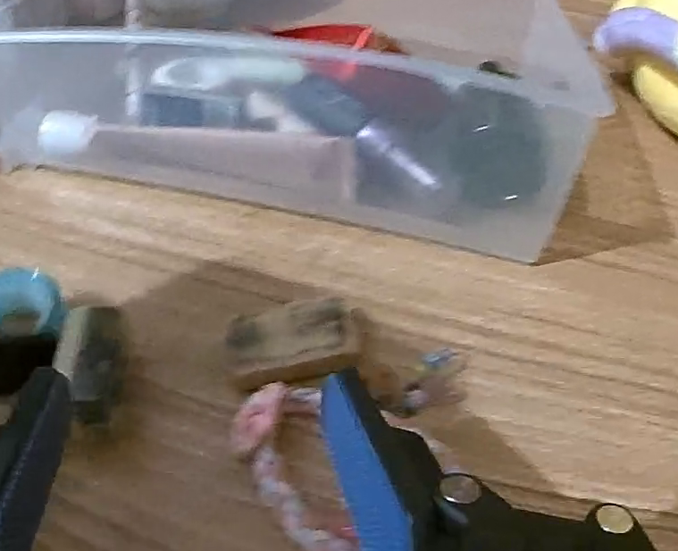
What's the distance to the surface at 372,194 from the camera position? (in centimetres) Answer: Roughly 21 cm from the viewpoint.
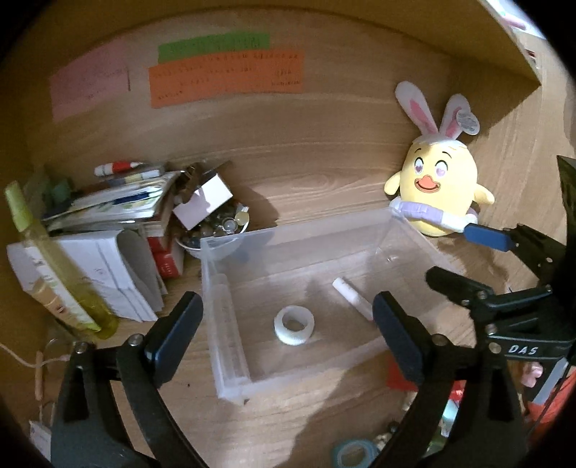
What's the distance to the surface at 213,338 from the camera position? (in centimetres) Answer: Roughly 14 cm from the viewpoint.
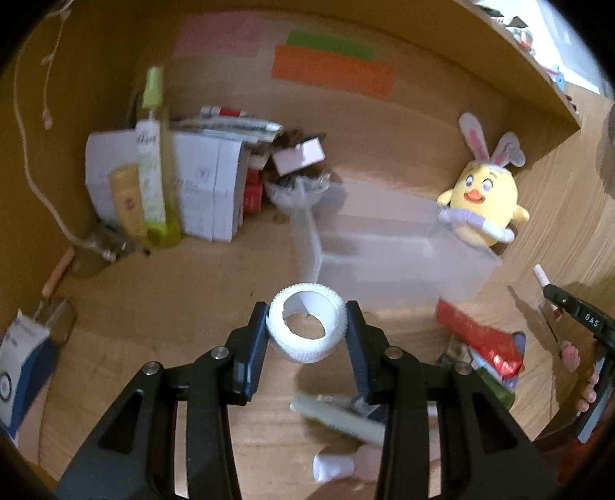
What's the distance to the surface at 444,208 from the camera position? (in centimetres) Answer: Roughly 35 cm from the viewpoint.
